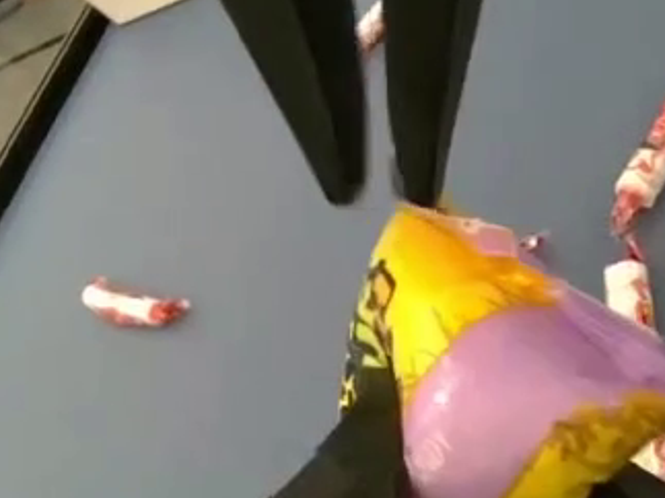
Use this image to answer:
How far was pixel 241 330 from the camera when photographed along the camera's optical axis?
280mm

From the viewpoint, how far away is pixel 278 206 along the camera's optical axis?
0.312 metres

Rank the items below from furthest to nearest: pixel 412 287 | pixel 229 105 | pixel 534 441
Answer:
pixel 229 105 → pixel 412 287 → pixel 534 441

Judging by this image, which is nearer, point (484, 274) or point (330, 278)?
point (484, 274)

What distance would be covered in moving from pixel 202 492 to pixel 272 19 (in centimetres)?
19.3

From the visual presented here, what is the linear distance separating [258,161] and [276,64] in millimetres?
242

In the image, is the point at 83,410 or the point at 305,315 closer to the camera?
the point at 305,315

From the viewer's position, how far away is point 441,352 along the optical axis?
0.075 meters

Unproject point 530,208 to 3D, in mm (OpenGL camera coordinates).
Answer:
(68, 14, -226)

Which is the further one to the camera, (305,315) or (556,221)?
(305,315)

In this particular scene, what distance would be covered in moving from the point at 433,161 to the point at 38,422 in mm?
295

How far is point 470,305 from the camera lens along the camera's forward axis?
0.077 metres

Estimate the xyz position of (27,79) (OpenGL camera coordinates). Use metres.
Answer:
(-1.623, 0.903, -3.721)

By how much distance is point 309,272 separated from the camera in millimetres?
275

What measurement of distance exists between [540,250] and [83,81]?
17.98 inches

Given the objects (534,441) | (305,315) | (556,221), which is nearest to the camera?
(534,441)

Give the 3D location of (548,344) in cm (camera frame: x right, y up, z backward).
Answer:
(2.3, -1.0, -7.0)

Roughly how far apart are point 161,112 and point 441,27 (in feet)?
1.228

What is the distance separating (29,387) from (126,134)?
0.181 m

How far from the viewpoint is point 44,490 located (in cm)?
29.8

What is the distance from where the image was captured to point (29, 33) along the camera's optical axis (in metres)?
4.161

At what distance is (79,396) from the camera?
0.323 meters

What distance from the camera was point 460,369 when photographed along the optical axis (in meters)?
0.072
